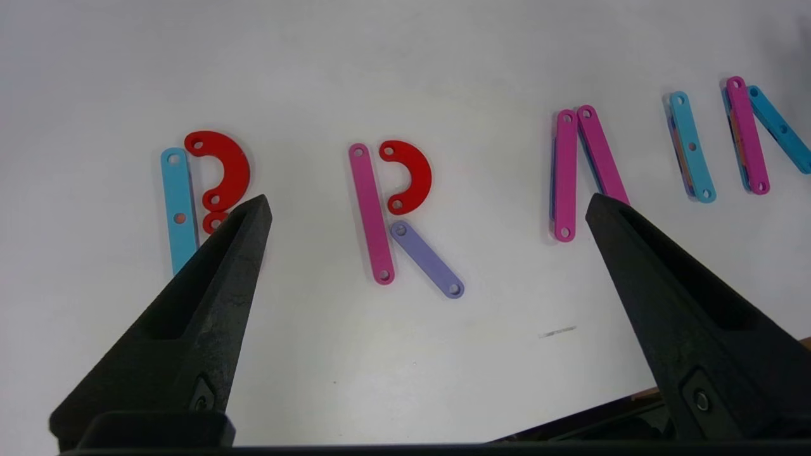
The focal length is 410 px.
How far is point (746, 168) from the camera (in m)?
0.426
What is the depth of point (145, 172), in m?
0.348
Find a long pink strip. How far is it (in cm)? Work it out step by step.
Pixel: (567, 118)
Edges: (564, 241), (566, 109)
Span in the image = √((566 - 564)² + (241 - 109)²) = 132 px
Real span ≈ 13.1 cm
Depth = focal length × real span / span in the image = 410 × 13.1 / 132 = 40.7 cm
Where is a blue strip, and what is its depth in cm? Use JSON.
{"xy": [181, 220], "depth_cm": 34.0}
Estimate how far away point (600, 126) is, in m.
0.406
